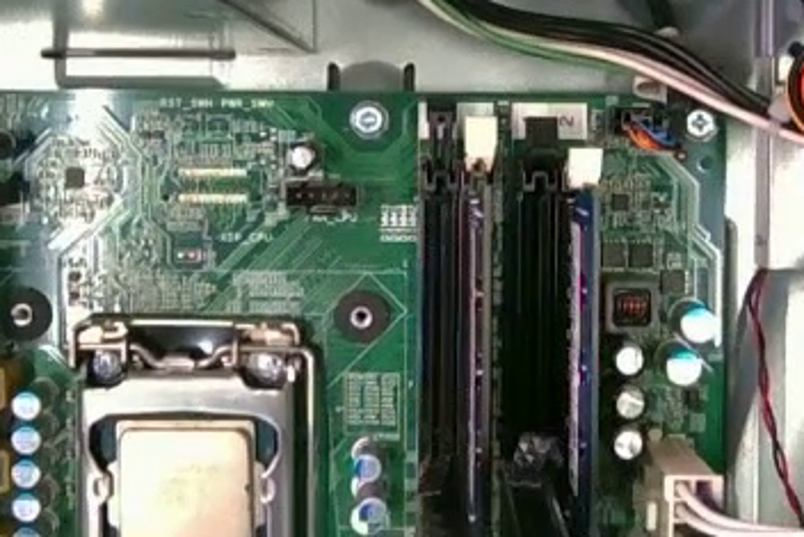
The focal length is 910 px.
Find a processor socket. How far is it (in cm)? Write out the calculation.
Location: (186, 474)
Edges: (113, 495), (254, 495)
Size in pixels = 254 - 113 = 141 px
True size ~ 3.0 cm
Depth = focal length * true size / size in pixels = 910 * 3.0 / 141 = 19.4 cm
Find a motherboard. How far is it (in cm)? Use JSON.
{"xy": [53, 353], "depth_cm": 19.8}
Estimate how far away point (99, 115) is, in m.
0.20
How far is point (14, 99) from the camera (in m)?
0.20
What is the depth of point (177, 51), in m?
0.20
